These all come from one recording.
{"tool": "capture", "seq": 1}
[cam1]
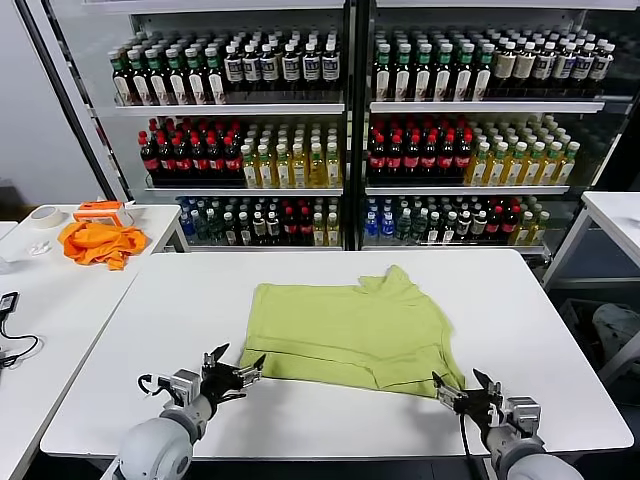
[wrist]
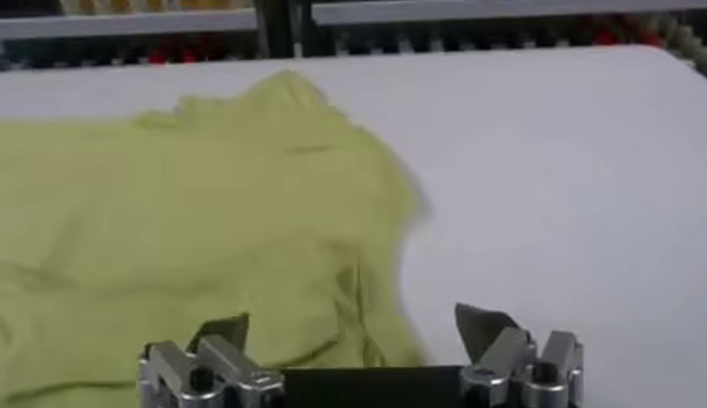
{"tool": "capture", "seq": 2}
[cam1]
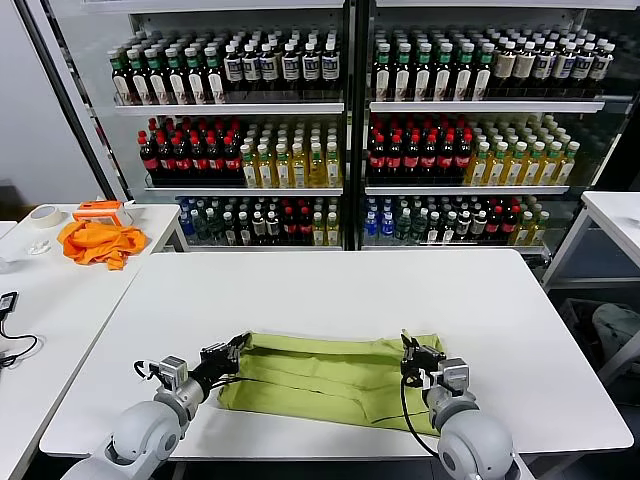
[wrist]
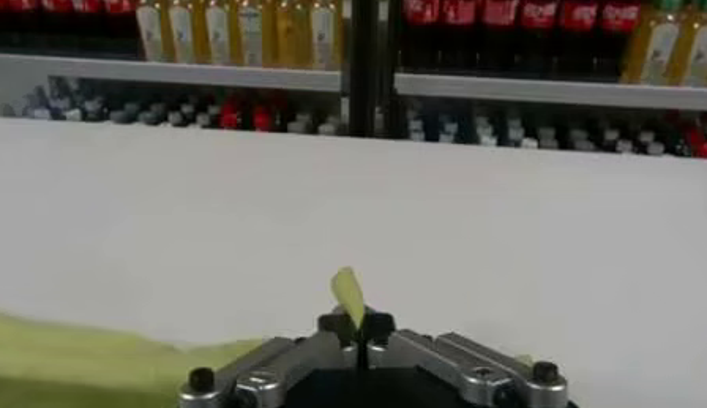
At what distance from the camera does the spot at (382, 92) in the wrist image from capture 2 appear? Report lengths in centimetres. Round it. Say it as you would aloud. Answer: one hundred centimetres
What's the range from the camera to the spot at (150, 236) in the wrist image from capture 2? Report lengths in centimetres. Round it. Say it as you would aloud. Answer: forty-one centimetres
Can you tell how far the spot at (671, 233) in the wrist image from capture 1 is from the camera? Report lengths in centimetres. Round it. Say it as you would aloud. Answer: thirty-four centimetres
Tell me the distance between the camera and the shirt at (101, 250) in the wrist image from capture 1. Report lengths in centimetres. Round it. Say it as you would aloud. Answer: thirty-four centimetres
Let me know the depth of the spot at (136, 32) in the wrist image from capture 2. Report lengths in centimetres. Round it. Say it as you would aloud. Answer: one hundred ten centimetres
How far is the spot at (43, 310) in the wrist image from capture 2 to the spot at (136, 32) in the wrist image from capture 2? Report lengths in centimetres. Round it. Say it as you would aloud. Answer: ninety-one centimetres
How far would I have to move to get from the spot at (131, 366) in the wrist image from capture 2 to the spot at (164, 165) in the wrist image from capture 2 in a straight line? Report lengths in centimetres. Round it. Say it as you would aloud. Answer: twenty-eight centimetres
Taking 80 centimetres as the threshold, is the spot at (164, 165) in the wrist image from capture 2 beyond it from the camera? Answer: no
